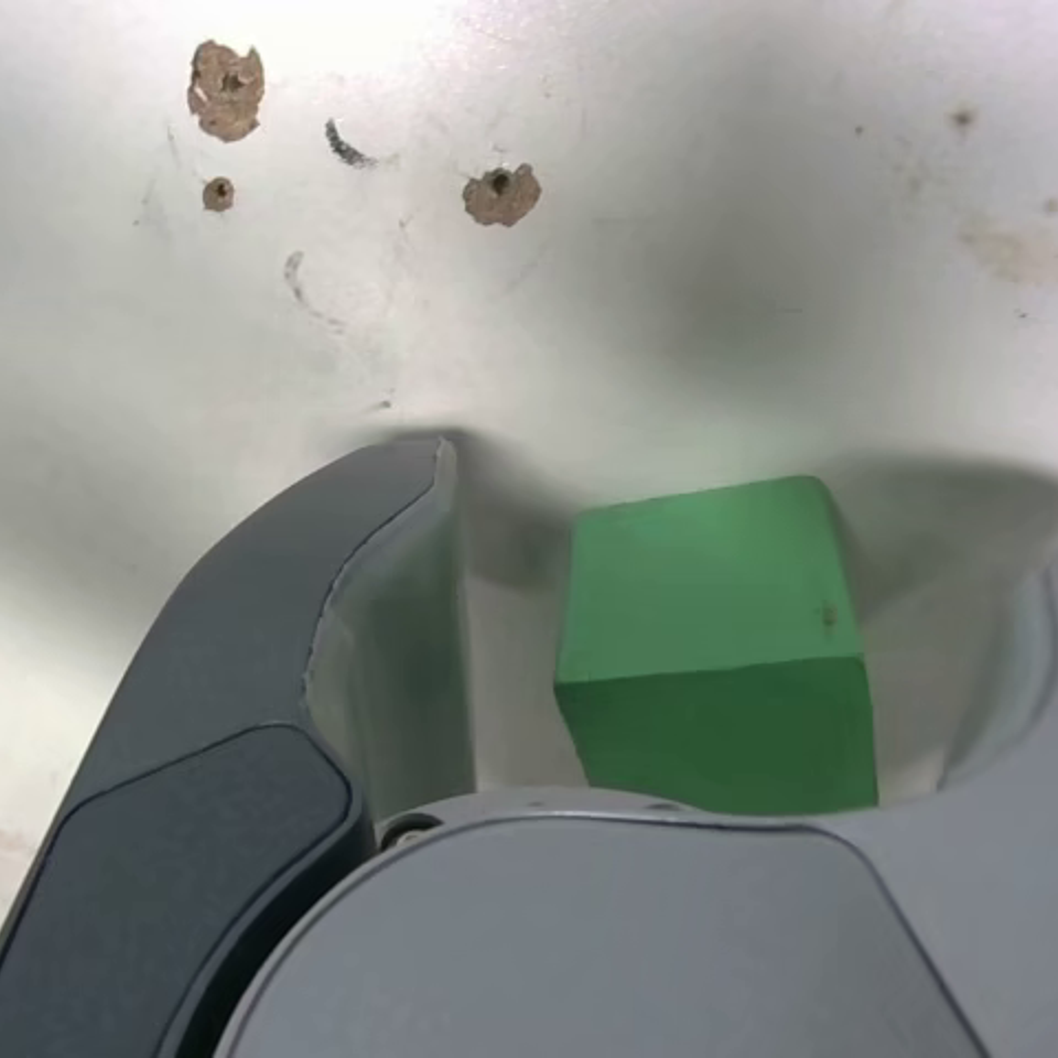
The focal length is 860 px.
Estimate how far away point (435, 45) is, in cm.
10.8
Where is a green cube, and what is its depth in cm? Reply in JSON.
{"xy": [710, 671], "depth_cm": 10.8}
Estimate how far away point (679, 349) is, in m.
0.127
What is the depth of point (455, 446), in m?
0.144
